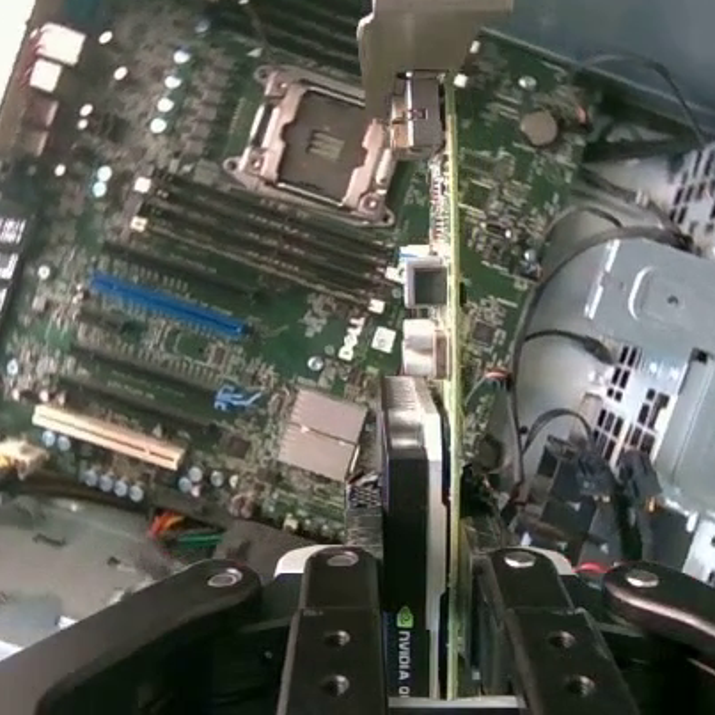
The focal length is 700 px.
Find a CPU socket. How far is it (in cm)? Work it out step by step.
Position in the image: (313, 155)
Edges: (254, 122), (395, 166)
Apparent size = sqrt((395 - 254)^2 + (166 - 122)^2) = 148 px
Real size: about 8.4 cm
Distance = focal length * real size / apparent size = 700 * 8.4 / 148 = 39.7 cm
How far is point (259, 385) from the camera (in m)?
0.405
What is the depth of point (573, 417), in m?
0.424
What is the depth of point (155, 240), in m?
0.401
